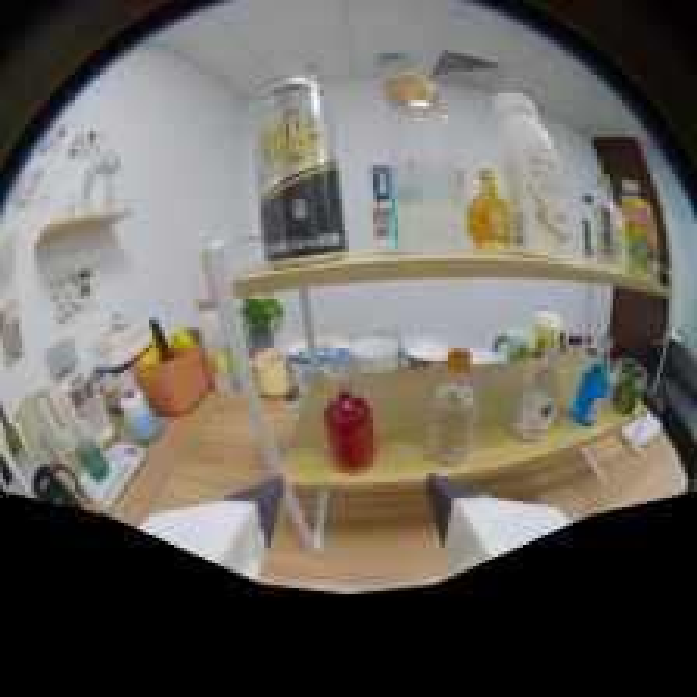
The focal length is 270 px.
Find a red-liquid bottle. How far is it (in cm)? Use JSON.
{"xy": [346, 415], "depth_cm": 19.6}
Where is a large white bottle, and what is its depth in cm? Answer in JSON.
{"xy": [539, 222], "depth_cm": 13.5}
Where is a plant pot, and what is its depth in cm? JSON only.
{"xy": [262, 337], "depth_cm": 137.2}
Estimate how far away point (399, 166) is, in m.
0.14
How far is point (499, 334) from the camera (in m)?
2.03
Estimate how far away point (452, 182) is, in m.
0.14
